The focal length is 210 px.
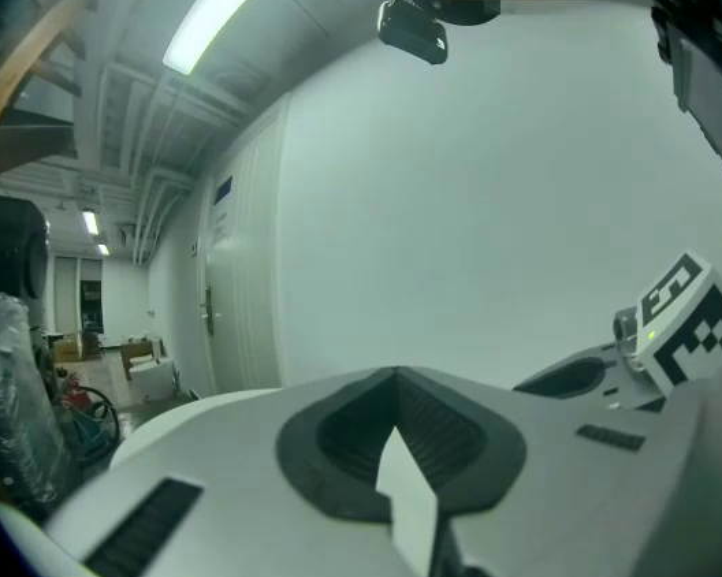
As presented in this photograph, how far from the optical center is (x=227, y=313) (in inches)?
33.82

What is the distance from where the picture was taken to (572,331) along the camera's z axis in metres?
0.251

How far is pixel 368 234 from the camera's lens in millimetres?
452

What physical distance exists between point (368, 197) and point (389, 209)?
0.204 feet

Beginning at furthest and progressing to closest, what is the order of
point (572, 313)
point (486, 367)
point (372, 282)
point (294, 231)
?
point (294, 231) > point (372, 282) > point (486, 367) > point (572, 313)

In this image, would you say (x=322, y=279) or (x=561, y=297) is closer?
(x=561, y=297)

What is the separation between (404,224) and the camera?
405 millimetres

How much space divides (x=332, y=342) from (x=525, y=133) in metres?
0.645

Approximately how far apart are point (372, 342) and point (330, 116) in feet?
2.052

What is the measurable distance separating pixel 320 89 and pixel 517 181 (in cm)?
65.1

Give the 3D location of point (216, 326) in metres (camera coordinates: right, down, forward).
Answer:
(-0.719, 0.193, 0.947)

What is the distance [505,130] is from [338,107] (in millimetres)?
450

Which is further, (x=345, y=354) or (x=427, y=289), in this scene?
(x=345, y=354)

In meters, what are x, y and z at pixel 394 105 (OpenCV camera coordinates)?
(0.066, -0.436, 0.381)

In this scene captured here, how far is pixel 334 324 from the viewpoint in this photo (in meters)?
0.532

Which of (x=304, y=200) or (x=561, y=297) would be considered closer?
(x=561, y=297)

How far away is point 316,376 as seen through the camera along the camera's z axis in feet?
1.967

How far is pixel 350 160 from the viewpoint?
0.458 meters

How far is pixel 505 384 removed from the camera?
0.327 meters

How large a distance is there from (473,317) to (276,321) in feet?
1.896

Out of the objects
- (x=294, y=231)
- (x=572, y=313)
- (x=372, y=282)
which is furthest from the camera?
(x=294, y=231)

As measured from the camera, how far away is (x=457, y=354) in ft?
1.231

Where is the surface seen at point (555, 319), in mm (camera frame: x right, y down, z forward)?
(338, 63, 268)
